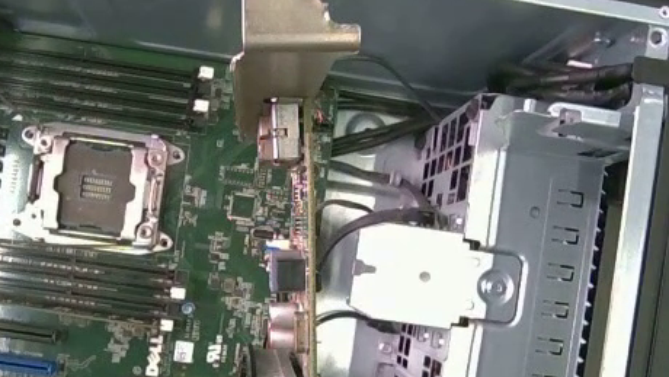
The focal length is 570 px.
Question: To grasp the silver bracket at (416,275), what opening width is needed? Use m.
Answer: 0.05m.

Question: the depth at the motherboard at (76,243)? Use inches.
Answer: 14in.

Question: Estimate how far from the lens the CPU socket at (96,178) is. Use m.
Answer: 0.36m.

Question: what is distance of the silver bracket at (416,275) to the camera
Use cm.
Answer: 29cm.

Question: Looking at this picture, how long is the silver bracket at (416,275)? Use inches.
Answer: 3in.

